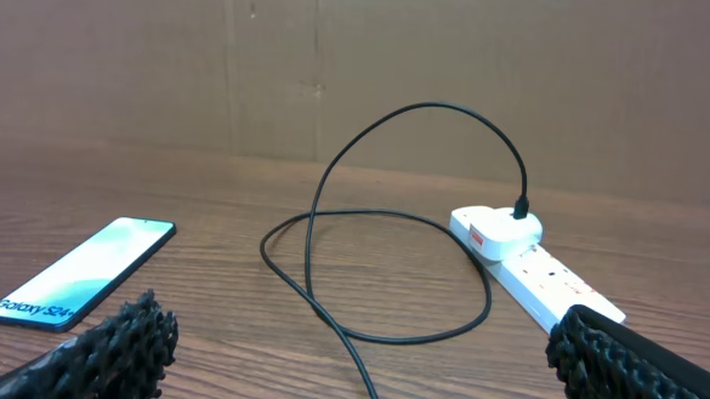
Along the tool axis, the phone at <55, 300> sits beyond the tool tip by 188 mm.
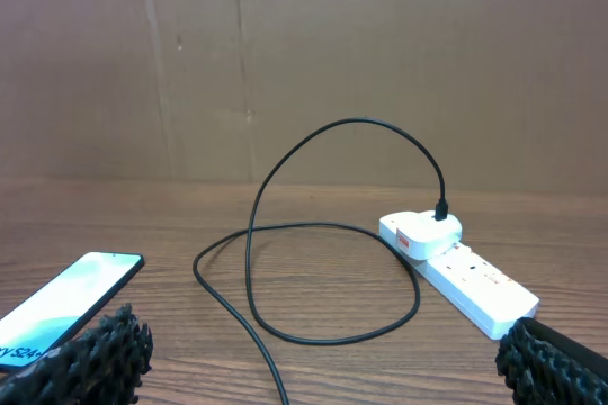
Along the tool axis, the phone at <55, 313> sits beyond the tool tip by 194 mm.
